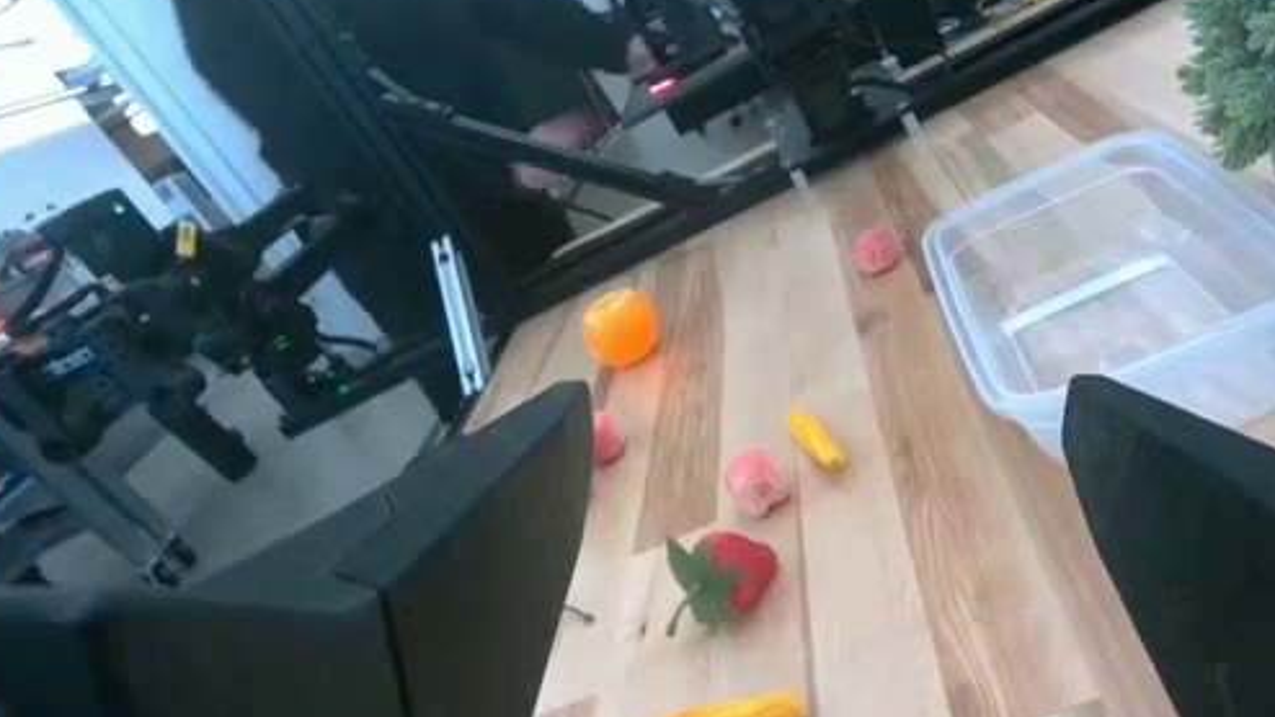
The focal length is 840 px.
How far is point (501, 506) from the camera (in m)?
0.08
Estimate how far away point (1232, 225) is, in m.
0.33
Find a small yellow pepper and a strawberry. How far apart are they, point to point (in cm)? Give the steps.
Small yellow pepper: pixel (809, 429), depth ≈ 40.3 cm
Strawberry: pixel (723, 571), depth ≈ 32.5 cm
Gap across the image ≈ 5.5 cm
Depth gap = 40.3 - 32.5 = 7.8 cm
Total distance = sqrt(gap across the image^2 + depth gap^2) = sqrt(5.5^2 + 7.8^2) = 9.5 cm
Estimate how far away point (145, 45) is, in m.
3.52
